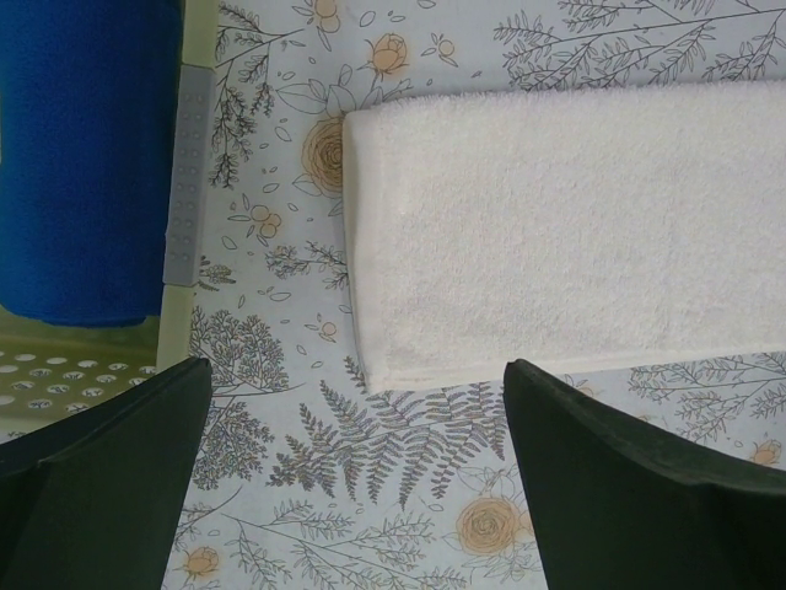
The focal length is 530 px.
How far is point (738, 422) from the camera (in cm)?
32.7
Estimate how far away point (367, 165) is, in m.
0.27
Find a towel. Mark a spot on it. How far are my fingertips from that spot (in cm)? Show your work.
Where the fingertips would meet: at (356, 369), depth ≈ 14.9 cm
Towel: at (592, 230), depth ≈ 29.3 cm
Forward = object depth - fingertip depth = 29.3 - 14.9 = 14.4 cm
Right of the fingertips ≈ 12.9 cm
Down from the fingertips ≈ -5.8 cm
Total distance = √(forward² + right² + down²) = √(14.4² + 12.9² + (-5.8)²) = 20.2 cm
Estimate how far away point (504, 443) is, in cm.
31.5
